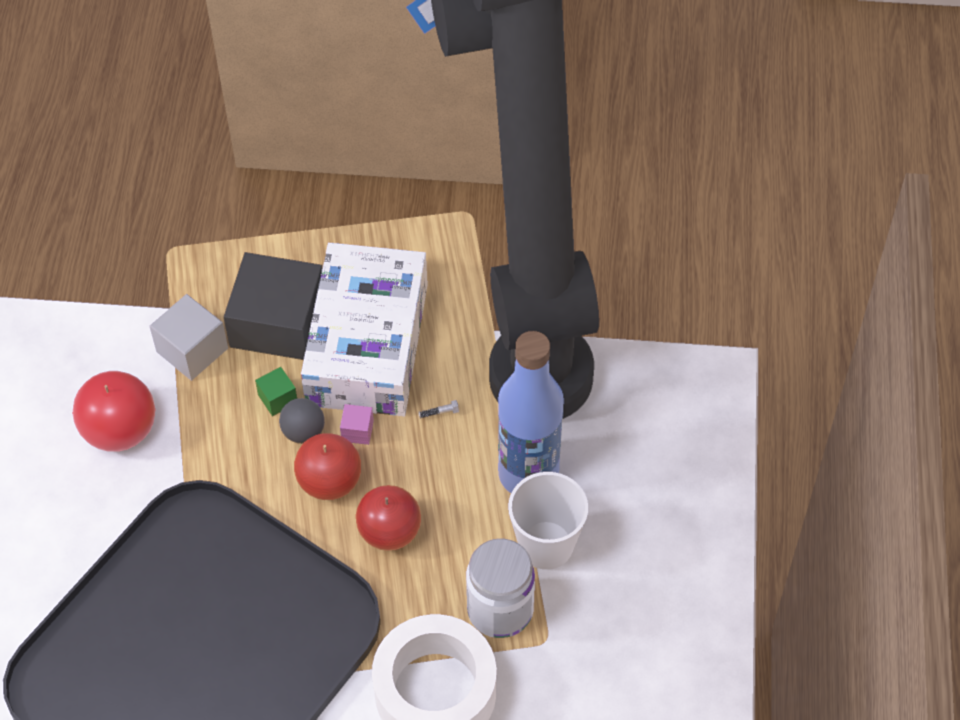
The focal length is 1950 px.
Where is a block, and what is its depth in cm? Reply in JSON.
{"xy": [189, 337], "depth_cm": 194.5}
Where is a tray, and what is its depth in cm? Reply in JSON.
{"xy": [198, 621], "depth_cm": 183.5}
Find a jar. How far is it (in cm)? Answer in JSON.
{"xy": [500, 588], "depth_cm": 175.1}
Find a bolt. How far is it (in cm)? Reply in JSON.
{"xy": [440, 410], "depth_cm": 194.8}
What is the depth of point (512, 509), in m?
1.816
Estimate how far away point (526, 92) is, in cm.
166.3
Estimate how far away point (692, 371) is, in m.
1.983
